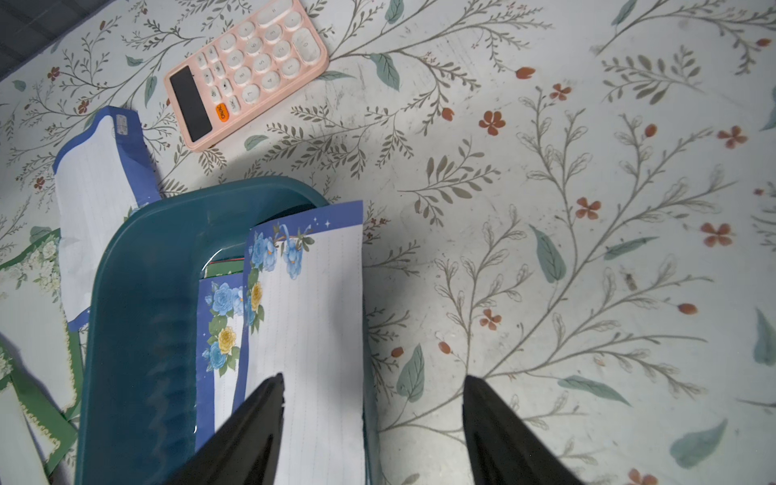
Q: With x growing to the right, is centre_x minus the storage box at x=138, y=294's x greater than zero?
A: Yes.
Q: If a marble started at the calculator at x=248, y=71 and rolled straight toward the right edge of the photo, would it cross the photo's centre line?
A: Yes.
